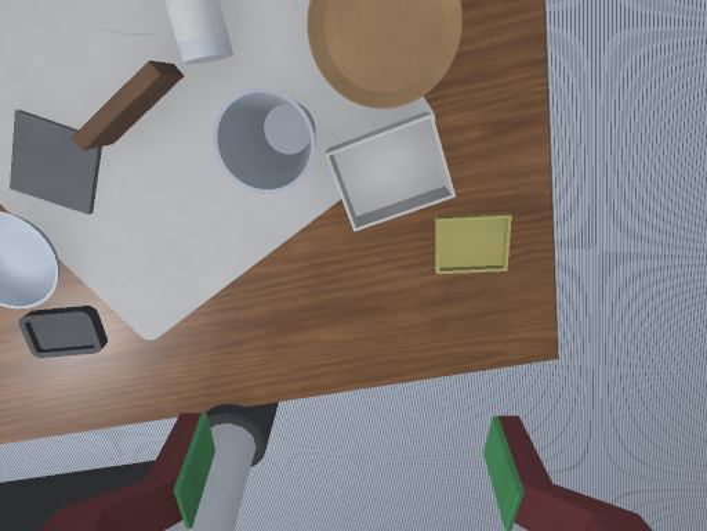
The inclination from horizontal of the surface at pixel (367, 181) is 0 deg.
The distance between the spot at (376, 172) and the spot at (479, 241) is 12.9 centimeters.
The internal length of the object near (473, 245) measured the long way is 6.7 centimeters.
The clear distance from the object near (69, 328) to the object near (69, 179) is 11.0 centimeters.
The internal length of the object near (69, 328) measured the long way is 7.0 centimeters.
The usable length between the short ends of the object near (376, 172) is 9.3 centimeters.
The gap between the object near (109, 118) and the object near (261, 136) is 7.3 centimeters.
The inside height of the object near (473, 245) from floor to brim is 0.9 centimeters.
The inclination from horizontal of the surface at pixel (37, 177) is 0 deg.
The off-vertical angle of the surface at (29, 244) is 90 deg.
